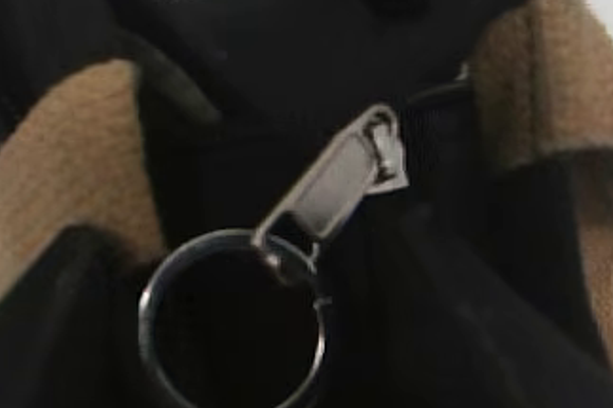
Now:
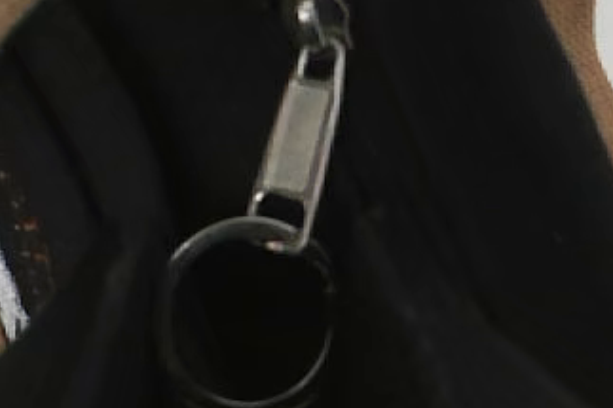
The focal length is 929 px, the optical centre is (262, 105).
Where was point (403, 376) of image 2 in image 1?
on the gripper
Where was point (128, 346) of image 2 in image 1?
on the gripper
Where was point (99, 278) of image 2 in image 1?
on the gripper
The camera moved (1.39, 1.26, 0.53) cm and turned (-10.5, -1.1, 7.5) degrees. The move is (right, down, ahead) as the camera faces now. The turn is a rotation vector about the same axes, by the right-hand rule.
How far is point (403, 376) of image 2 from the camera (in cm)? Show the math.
Match in image 1: it moves with the camera, so can't triangulate
Estimated depth ≈ 8.7 cm
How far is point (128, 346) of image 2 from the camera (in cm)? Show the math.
Match in image 1: it moves with the camera, so can't triangulate
Estimated depth ≈ 9.5 cm
